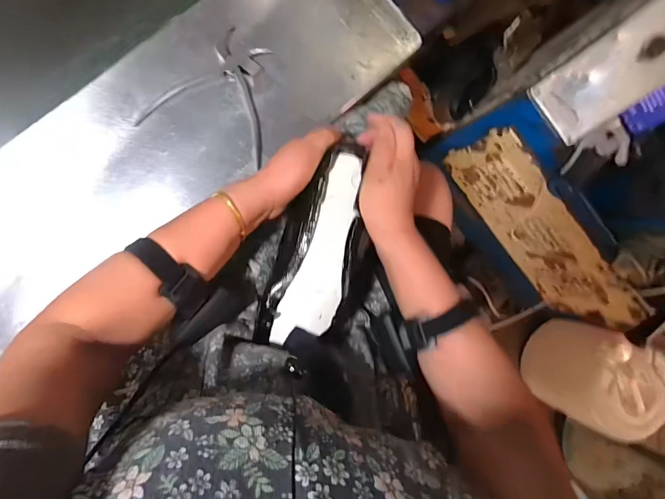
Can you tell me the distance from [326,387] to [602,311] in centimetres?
94.3

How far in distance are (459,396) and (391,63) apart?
43.9 centimetres

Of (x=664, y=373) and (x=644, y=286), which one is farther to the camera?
(x=664, y=373)

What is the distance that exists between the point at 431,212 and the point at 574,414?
3.819 ft

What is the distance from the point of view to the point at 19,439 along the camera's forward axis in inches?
7.75

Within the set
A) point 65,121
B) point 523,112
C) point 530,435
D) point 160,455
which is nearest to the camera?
point 160,455

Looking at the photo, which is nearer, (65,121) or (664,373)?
(65,121)

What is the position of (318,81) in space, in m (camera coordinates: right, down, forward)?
(-0.019, -0.231, 0.537)

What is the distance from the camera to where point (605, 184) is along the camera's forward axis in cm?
92.3

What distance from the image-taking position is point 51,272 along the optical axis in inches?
18.49

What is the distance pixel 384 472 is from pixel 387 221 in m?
0.23

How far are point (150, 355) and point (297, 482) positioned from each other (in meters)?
0.27

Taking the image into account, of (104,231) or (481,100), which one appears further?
(481,100)

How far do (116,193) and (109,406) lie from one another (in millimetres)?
253

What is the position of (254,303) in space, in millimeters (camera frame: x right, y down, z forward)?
(-90, 62, 444)

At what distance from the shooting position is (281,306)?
413 mm

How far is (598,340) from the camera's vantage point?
1.20m

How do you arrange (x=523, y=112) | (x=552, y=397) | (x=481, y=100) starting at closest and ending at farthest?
(x=523, y=112) → (x=481, y=100) → (x=552, y=397)

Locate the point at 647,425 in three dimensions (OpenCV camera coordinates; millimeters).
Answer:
(913, 512, 1171)

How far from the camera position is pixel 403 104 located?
0.58m

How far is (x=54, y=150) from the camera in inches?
17.86

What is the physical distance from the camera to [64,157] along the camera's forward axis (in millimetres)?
458

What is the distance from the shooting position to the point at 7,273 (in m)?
0.45
